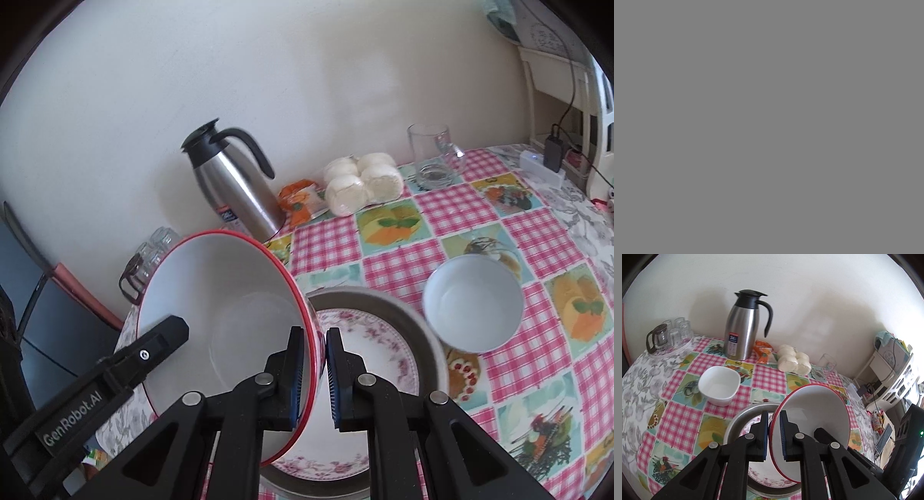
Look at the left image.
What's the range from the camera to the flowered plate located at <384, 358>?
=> It's about 8.6 inches away.
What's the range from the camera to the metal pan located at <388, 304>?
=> It's about 9.2 inches away.
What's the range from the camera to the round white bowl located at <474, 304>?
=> It's about 8.5 inches away.
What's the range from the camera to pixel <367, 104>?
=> It's about 16.5 inches away.
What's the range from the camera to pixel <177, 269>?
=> It's about 4.8 inches away.
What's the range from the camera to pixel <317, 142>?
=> It's about 19.6 inches away.
